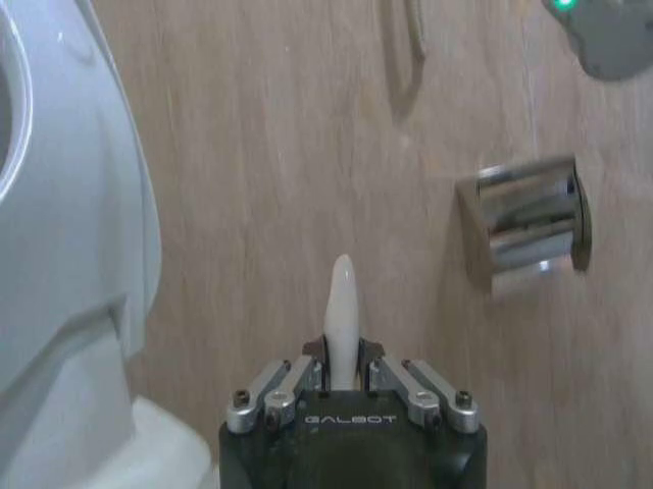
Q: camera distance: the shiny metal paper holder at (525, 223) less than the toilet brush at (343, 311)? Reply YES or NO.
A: NO.
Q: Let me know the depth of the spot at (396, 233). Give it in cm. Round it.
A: 54 cm.
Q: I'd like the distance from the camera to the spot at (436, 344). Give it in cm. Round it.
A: 55 cm.
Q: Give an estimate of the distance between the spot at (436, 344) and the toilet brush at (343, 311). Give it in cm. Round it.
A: 41 cm.
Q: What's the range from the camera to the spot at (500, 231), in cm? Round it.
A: 45 cm.
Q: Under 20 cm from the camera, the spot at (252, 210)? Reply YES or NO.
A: NO.
